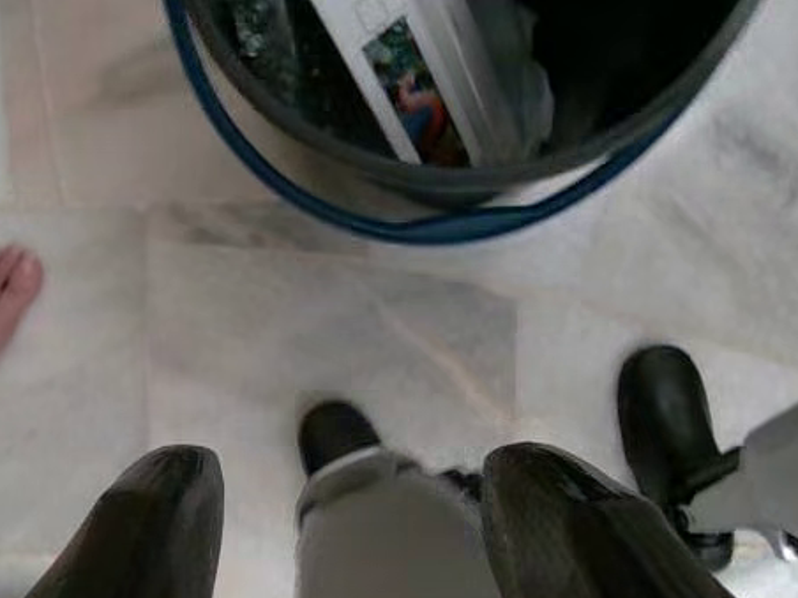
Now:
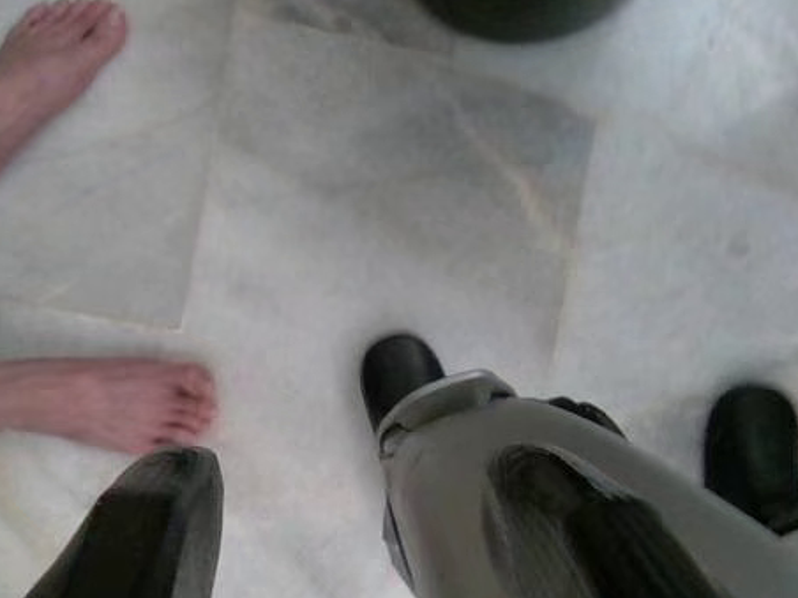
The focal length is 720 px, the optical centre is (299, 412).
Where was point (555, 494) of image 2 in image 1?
on the gripper
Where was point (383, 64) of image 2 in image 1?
[302, 272]
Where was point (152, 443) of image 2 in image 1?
out of view
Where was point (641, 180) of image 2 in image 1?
[567, 347]
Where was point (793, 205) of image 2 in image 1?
[711, 349]
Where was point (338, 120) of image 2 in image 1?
[267, 332]
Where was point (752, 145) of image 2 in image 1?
[663, 299]
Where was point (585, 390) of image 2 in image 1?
hidden
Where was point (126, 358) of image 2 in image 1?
hidden
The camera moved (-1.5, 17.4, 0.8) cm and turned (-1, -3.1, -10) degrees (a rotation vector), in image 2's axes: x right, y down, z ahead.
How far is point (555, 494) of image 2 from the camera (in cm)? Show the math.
Match in image 1: it moves with the camera, so can't triangulate
Depth by eye ~ 8.2 cm
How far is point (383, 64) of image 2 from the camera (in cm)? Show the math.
Match in image 1: (302, 272)
Lens distortion: small
Without the rotation = (302, 272) rotated by (1, 3.1, 10) degrees = (366, 265)
Disparity in y = 265 - 64 = 201 px
Pixels from centre = 265 - 412 = -147 px
Depth = (focal length * move down - pixels from centre * move ahead) / disparity = (720 * 17.4 - (-147) * 0.8) / 201 = (12528 - (-117.6)) / 201 = 12645.6 / 201 = 62.9 cm
